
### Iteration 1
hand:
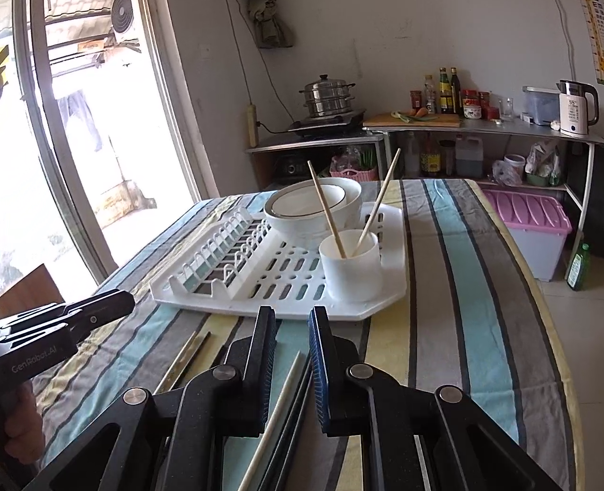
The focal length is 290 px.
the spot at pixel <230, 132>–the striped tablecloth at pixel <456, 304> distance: 136.9 centimetres
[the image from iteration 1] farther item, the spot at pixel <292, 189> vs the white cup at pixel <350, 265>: the spot at pixel <292, 189>
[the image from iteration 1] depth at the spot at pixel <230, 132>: 138.2 centimetres

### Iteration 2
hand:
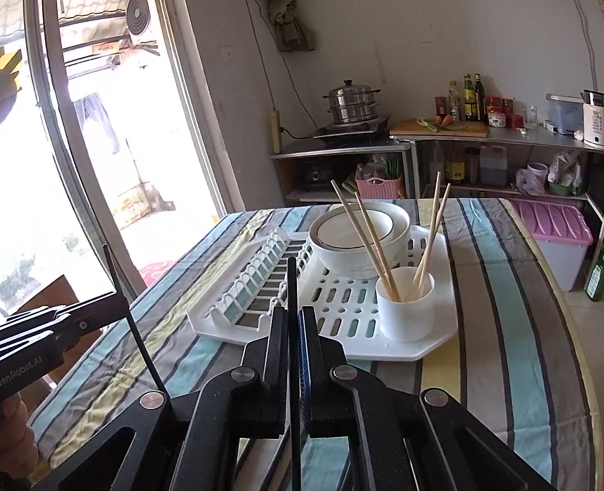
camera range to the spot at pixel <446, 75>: 122.4 centimetres
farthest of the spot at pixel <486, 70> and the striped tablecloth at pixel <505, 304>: the spot at pixel <486, 70>
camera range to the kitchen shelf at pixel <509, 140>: 88.9 centimetres
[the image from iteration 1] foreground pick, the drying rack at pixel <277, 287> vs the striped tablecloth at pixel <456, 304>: the striped tablecloth

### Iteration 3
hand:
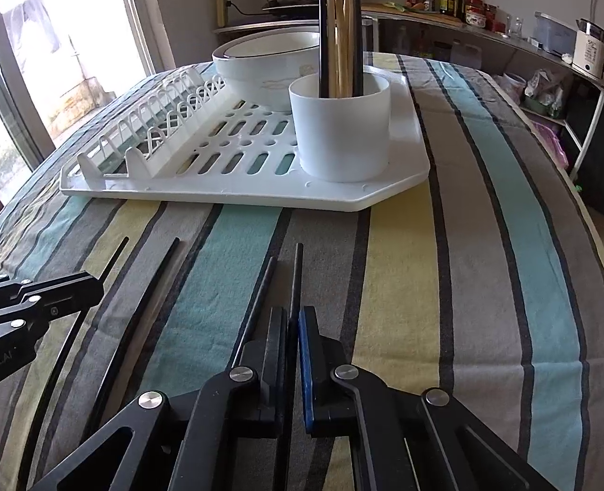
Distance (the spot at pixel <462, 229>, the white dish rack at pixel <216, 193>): 16.9 centimetres
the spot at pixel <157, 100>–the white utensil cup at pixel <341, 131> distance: 28.7 centimetres

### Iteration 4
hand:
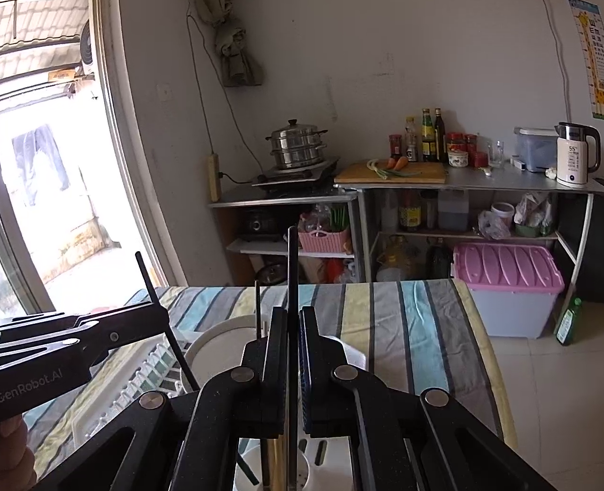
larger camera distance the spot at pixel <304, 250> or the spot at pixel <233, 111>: the spot at pixel <233, 111>
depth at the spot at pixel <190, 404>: 6.6 centimetres

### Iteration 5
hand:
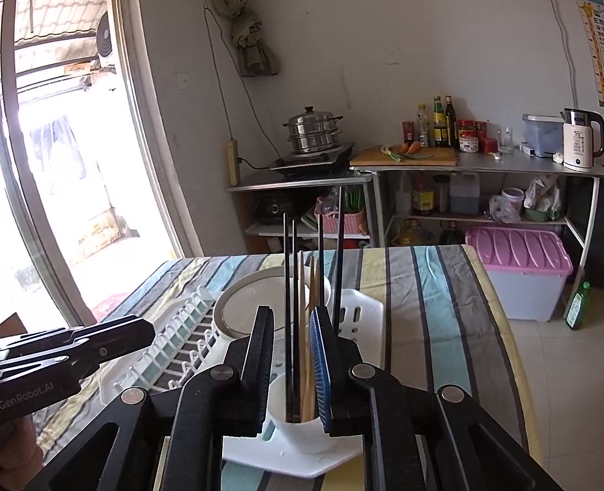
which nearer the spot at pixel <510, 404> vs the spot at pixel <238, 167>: the spot at pixel <510, 404>
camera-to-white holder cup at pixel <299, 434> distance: 21.3 centimetres
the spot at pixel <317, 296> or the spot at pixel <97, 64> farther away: the spot at pixel <97, 64>

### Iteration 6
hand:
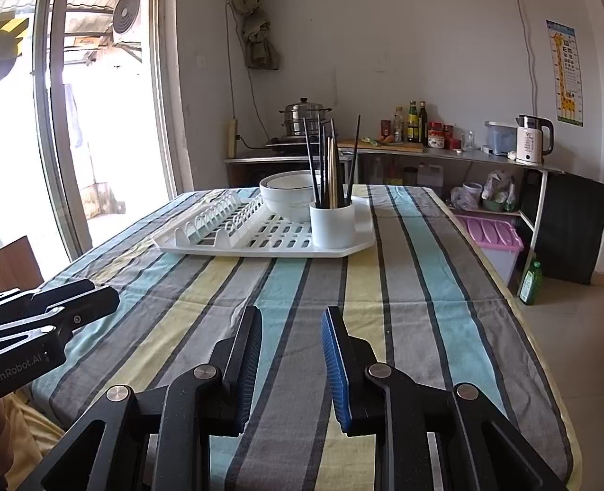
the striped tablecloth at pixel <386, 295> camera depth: 33.4 centimetres
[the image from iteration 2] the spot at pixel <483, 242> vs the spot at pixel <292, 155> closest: the spot at pixel <483, 242>
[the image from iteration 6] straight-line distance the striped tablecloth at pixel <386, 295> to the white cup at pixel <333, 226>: 12.9 centimetres
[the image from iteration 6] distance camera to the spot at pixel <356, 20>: 140.8 centimetres
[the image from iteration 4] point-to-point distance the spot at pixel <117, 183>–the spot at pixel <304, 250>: 93.3 centimetres
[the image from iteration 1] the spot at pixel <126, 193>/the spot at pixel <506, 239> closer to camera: the spot at pixel <506, 239>
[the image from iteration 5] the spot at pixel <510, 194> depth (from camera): 116.7 centimetres
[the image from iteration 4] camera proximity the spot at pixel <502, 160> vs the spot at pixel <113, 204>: the spot at pixel <502, 160>
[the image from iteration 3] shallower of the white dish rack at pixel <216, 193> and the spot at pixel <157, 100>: the white dish rack at pixel <216, 193>
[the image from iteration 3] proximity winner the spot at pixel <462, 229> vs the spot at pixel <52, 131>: the spot at pixel <462, 229>
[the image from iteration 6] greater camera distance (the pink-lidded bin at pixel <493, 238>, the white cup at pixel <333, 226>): the pink-lidded bin
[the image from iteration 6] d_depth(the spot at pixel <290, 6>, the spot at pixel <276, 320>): 116.3 centimetres
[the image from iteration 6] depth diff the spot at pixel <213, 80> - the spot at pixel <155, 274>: 96.9 centimetres
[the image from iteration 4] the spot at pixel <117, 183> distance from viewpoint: 113.1 centimetres
